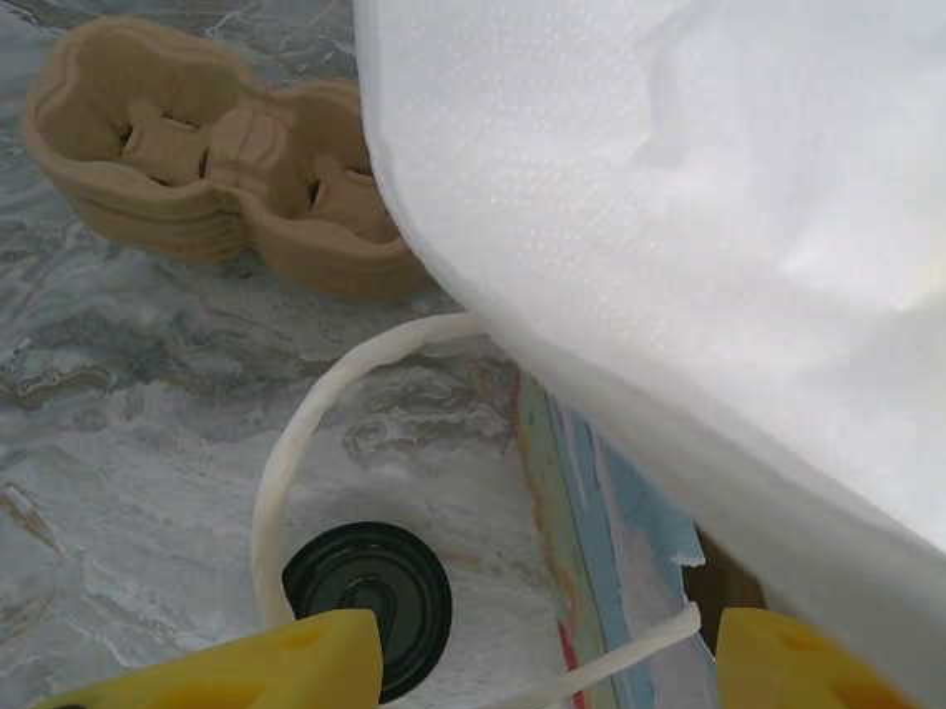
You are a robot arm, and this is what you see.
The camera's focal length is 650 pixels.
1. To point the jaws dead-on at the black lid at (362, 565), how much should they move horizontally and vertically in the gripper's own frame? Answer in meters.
0.097 meters left and 0.155 meters down
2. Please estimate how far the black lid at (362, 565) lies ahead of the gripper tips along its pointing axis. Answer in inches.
8.0 inches
